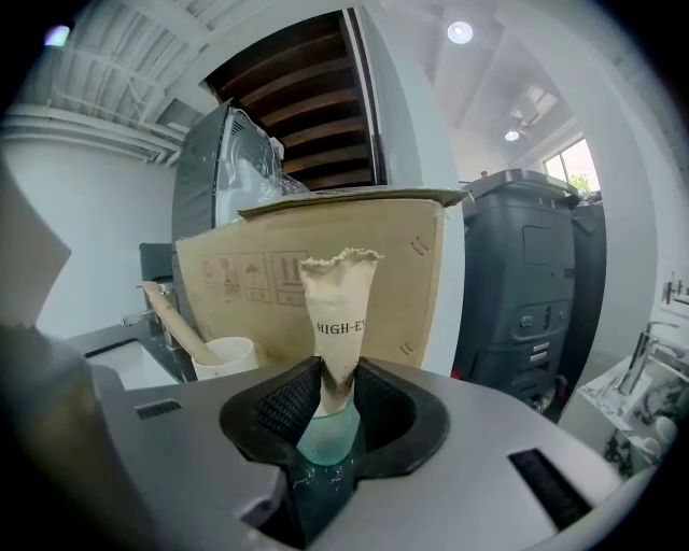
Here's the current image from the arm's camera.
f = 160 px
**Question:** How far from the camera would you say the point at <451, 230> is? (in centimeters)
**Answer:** approx. 33.8 centimeters

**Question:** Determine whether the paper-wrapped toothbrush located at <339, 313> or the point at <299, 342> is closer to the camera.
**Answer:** the paper-wrapped toothbrush located at <339, 313>

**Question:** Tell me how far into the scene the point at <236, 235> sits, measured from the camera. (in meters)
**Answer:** approx. 0.197 meters

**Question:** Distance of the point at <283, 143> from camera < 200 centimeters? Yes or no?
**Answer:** yes

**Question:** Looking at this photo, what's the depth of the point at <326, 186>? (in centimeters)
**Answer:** approx. 176.8 centimeters

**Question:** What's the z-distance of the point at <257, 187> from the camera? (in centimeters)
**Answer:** approx. 79.1 centimeters

